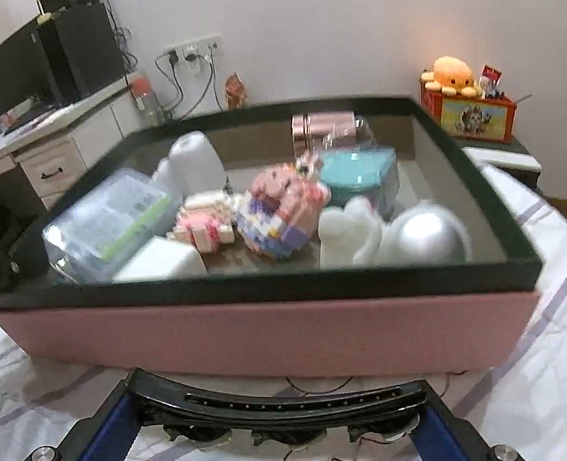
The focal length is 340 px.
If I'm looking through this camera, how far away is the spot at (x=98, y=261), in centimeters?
17.3 cm
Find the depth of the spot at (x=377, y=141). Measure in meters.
0.298 m
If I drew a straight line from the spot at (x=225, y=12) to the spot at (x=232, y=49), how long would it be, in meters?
0.161 m
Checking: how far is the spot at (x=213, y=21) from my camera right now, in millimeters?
1126 mm
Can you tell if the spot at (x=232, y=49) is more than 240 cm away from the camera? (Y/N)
N
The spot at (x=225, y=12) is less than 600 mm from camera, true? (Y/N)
N
